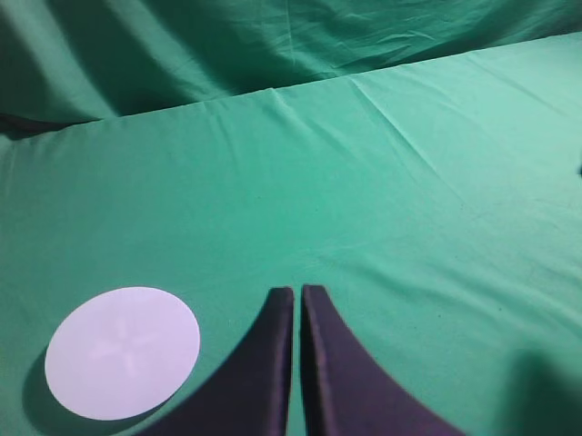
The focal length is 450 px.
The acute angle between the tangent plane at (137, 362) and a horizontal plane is 4 degrees.
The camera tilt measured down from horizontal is 43 degrees.
